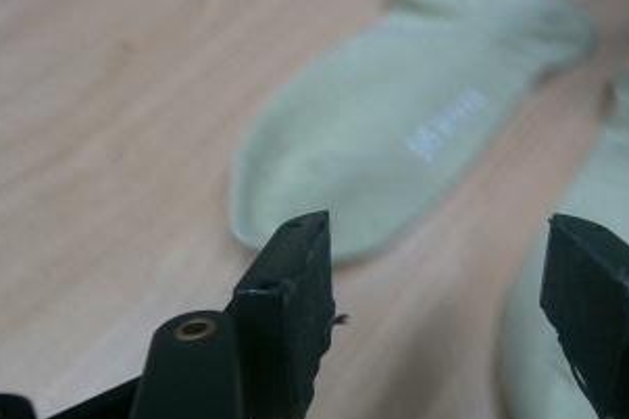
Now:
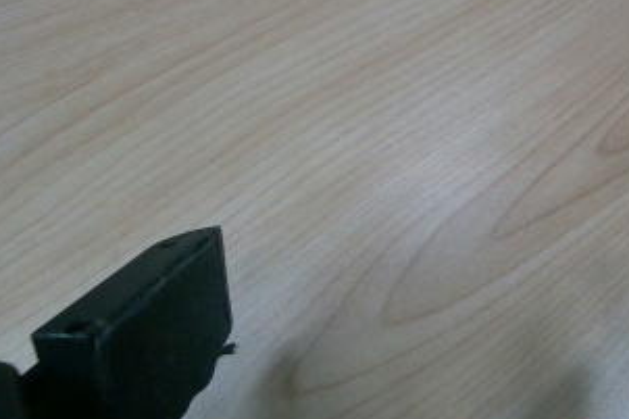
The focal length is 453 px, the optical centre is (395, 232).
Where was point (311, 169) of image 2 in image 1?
out of view
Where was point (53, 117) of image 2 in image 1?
out of view
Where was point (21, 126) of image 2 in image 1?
out of view
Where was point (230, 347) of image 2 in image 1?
on the gripper
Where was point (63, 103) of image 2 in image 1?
out of view
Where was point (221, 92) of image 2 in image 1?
out of view
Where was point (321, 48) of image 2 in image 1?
out of view
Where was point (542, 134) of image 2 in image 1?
out of view
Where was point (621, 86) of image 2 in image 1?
out of view
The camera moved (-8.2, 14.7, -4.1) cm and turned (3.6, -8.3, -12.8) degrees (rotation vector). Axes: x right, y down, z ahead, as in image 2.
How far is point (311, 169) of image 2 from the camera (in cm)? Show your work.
Same point in image 1: out of view, so can't triangulate
Depth ≈ 13.9 cm
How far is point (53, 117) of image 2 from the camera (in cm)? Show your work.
Same point in image 1: out of view, so can't triangulate
Depth ≈ 14.8 cm
